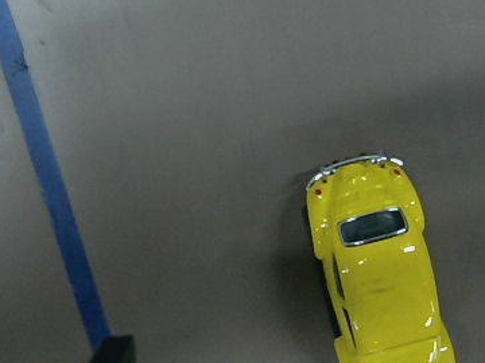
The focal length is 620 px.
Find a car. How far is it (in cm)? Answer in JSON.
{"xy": [365, 214], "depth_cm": 24.5}
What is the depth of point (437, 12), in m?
0.262
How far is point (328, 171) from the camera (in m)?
0.260
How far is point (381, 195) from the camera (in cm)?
24.8
